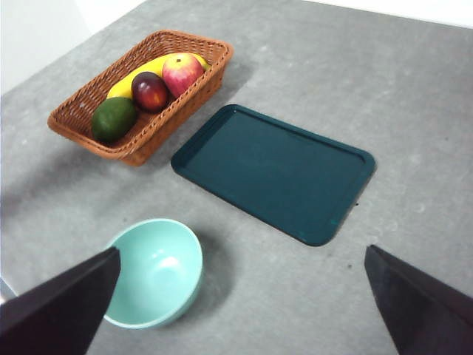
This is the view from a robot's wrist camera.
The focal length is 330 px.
1. The teal bowl is how far from the camera?
40.1 cm
2. How wide must the gripper open to fit around the red apple?
6.5 cm
3. Estimate the distance from the camera to the dark maroon fruit.
53.3 cm
4. Depth estimate for the avocado, please.
51.6 cm
5. Distance of the teal bowl @ [156, 273] relative to the dark green tray @ [275, 172]?
20.5 cm
